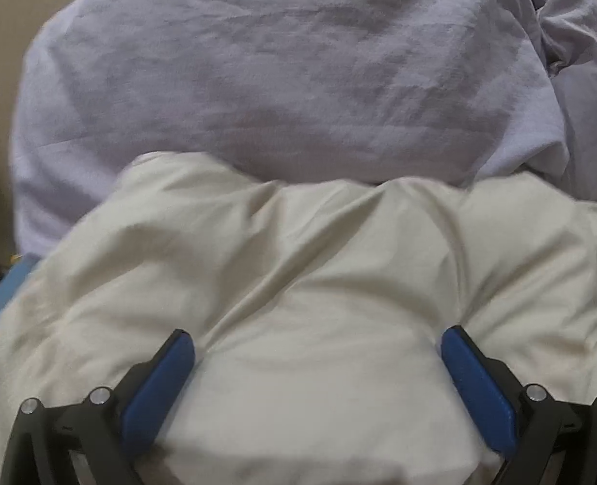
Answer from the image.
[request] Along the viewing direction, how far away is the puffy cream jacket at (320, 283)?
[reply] Approximately 11.3 centimeters
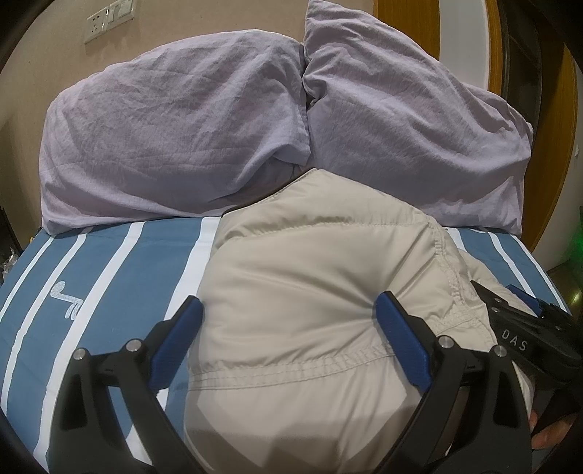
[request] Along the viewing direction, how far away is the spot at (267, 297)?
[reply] Approximately 10.3 centimeters
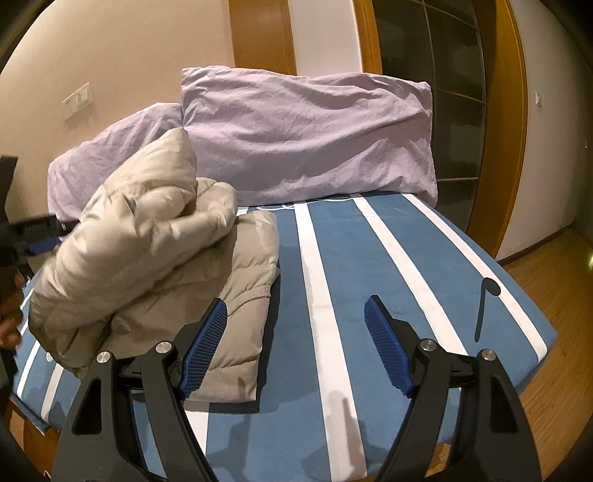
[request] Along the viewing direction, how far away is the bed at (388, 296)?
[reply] Approximately 25.3 centimeters
